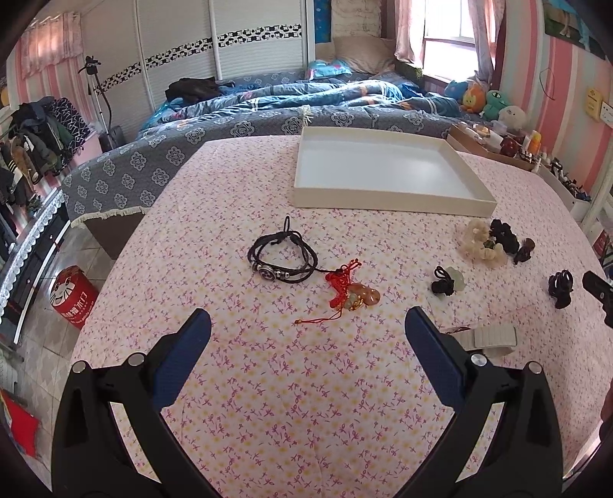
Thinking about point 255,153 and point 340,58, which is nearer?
point 255,153

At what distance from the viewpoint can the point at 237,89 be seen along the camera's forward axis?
181.0 cm

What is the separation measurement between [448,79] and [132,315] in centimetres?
234.2

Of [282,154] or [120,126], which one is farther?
[120,126]

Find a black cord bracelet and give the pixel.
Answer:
(282, 261)

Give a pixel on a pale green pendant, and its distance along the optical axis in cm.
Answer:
[456,279], 23.2 cm

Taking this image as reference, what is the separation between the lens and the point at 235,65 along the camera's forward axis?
1953 millimetres

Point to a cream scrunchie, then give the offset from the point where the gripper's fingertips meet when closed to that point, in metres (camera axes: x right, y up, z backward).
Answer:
[481, 243], offset (0.237, 0.035, -0.126)

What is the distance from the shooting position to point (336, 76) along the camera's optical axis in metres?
1.84

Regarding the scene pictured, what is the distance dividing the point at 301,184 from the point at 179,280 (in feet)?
0.75

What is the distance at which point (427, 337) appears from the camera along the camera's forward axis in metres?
0.08

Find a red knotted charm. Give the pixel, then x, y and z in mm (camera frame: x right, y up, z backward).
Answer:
[351,293], at (45, -50, -233)

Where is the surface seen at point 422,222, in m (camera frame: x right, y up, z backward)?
(0.163, 0.031, -0.305)

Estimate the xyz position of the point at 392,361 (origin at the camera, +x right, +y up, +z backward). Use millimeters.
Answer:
(78, -105, -184)

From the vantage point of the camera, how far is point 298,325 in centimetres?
21.3

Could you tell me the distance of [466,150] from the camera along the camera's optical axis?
643 millimetres

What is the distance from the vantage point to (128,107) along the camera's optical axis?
2001 millimetres

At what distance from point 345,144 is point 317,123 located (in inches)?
13.43

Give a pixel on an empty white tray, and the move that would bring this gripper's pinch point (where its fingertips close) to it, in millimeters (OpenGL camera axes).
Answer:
(391, 201), offset (117, 93, -178)

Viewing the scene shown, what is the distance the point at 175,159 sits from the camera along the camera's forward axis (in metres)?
0.75

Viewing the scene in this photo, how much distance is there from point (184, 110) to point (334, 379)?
73.35 inches

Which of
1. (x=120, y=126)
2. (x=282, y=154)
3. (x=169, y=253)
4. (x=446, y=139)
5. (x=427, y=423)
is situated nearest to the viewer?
(x=427, y=423)

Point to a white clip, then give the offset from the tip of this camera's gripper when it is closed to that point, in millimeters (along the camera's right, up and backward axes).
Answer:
[487, 337], offset (164, -50, -25)
